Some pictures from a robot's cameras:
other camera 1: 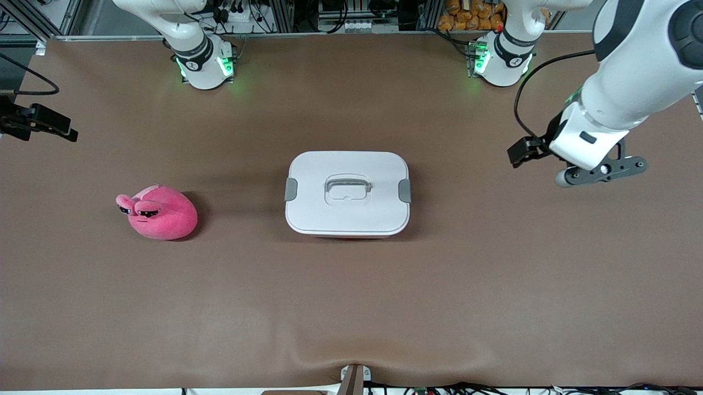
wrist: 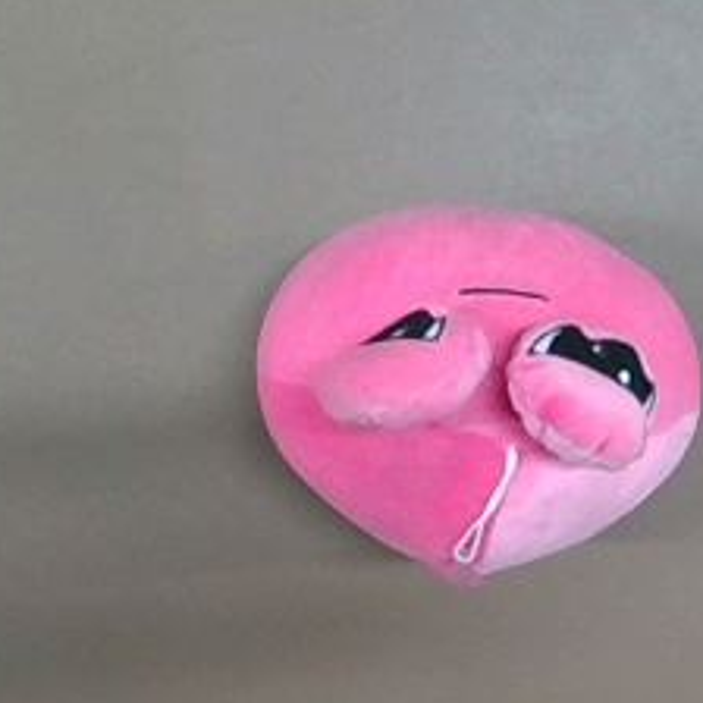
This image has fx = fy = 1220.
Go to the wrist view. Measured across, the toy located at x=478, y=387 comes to 16.3 centimetres.
